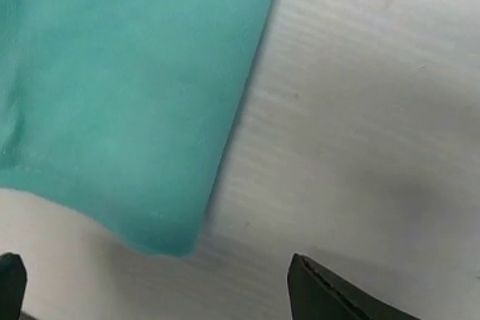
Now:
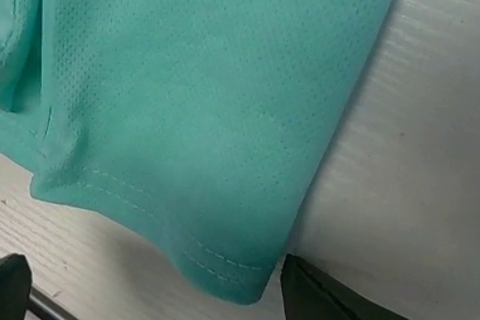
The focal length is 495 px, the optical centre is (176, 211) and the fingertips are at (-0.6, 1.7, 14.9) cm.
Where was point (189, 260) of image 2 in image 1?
[126, 224]
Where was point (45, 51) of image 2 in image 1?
out of view
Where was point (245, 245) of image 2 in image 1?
[173, 203]
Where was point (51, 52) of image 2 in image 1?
out of view
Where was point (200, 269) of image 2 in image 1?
[137, 230]
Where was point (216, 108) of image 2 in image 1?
[140, 84]
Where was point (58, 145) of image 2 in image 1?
out of view
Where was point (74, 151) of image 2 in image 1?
[12, 136]
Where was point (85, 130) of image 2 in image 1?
[21, 116]
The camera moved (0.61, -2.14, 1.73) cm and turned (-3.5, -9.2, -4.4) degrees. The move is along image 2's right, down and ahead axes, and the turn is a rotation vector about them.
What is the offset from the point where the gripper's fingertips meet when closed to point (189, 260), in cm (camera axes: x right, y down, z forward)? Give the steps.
In image 1: (126, 224)
Lens distortion: small
With the camera's turn undone = (126, 224) rotated by (3.5, 9.2, 4.4) degrees = (206, 193)
Disparity in y = 193 − 260 = -67 px
Pixels from centre = 193 − 211 = -18 px
Depth = (focal length × move down − pixels from centre × move ahead) / disparity = (495 × (-2.14) − (-18) × 1.73) / (-67) = (-1059.3 − (-31.14)) / (-67) = -1028.16 / (-67) = 15.3 cm
Right of the camera = (x − centre x) × depth / focal length = (189 − 176) × 15.3 / 495 = 0.4 cm
Down from the camera = (y − centre y) × depth / focal length = (260 − 211) × 15.3 / 495 = 1.5 cm
Offset = (right, down, depth) − fingertips = (0.4, 1.5, 15.3) − (-0.6, 1.7, 14.9) = (1.0, -0.2, 0.4) cm
Between the fingers? yes
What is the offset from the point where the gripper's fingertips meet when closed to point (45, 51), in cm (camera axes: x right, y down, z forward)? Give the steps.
In image 1: out of view, so can't triangulate
Depth ≈ 15.3 cm
Right of the camera = (x − centre x) × depth / focal length = (45 − 176) × 15.3 / 495 = -4.0 cm
Down from the camera = (y − centre y) × depth / focal length = (51 − 211) × 15.3 / 495 = -4.9 cm
Offset = (right, down, depth) − fingertips = (-4.0, -4.9, 15.3) − (-0.6, 1.7, 14.9) = (-3.4, -6.6, 0.4) cm
Between the fingers? no
